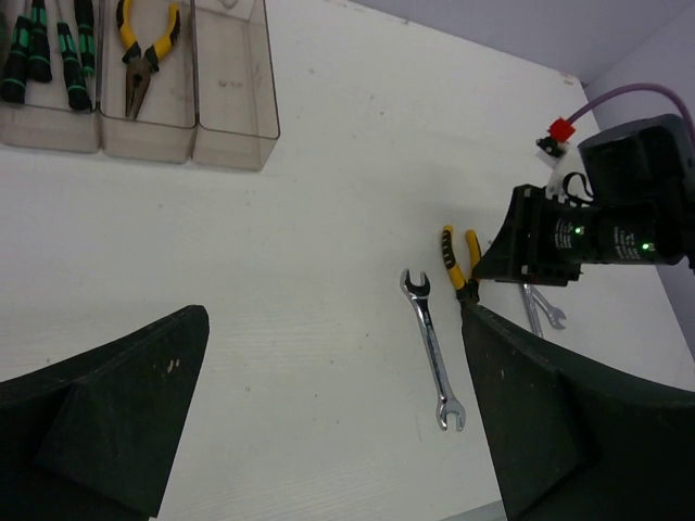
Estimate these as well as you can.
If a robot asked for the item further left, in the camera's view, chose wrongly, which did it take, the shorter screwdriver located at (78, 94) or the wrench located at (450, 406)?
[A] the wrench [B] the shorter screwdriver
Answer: A
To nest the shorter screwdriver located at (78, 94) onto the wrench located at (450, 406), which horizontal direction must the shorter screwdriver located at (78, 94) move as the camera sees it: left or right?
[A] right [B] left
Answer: A
